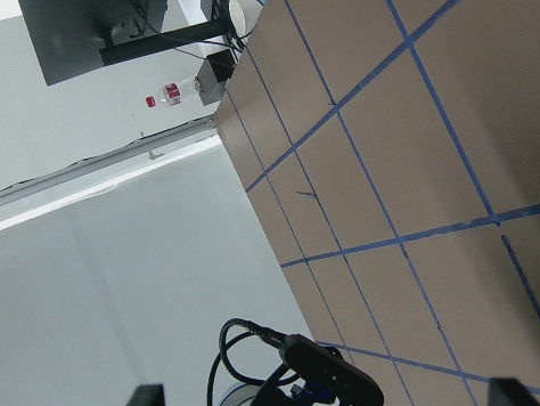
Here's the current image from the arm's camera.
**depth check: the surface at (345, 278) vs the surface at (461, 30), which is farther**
The surface at (345, 278).

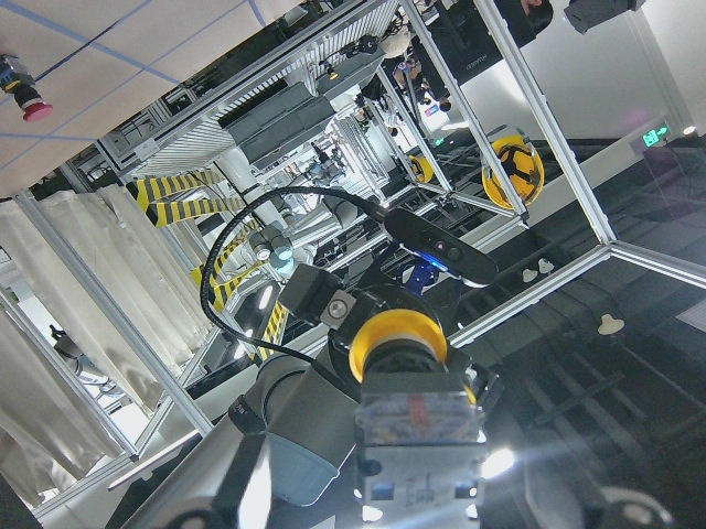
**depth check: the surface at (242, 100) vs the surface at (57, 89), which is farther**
The surface at (242, 100).

